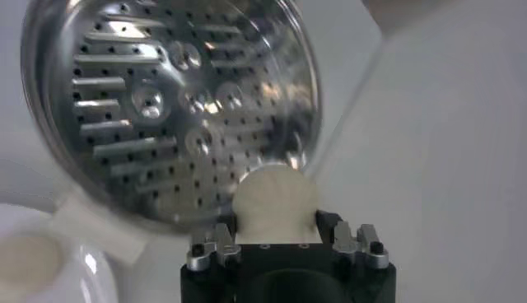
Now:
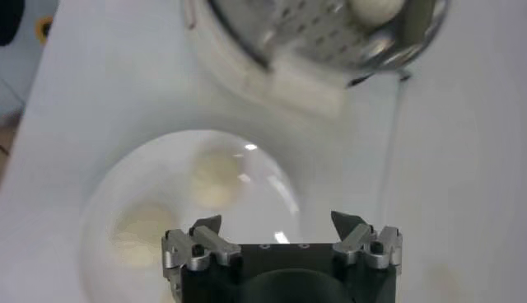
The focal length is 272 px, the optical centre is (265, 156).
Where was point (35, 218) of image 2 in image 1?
out of view
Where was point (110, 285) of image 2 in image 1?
out of view
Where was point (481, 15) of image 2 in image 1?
[371, 174]
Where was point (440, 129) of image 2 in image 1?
hidden
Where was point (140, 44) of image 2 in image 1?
[10, 93]
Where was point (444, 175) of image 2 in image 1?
out of view
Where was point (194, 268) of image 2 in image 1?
on the gripper
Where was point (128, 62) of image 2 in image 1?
out of view
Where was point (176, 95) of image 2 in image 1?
[31, 156]
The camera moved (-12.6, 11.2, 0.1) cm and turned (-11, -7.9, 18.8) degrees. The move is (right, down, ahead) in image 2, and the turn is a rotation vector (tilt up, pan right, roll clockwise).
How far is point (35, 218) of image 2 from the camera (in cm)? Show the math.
In image 1: out of view, so can't triangulate
Estimated depth: about 33.3 cm
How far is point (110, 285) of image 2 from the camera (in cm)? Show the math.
In image 1: out of view, so can't triangulate
Estimated depth: about 36.4 cm
